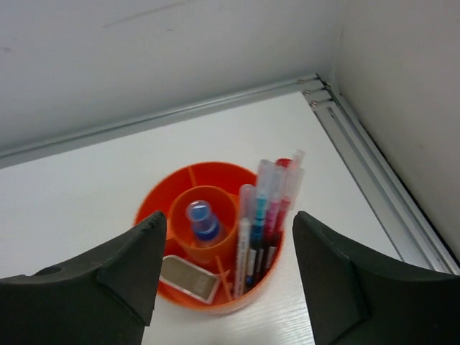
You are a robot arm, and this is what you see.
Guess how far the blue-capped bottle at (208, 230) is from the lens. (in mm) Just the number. 230
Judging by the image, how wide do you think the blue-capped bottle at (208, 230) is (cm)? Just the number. 2.2
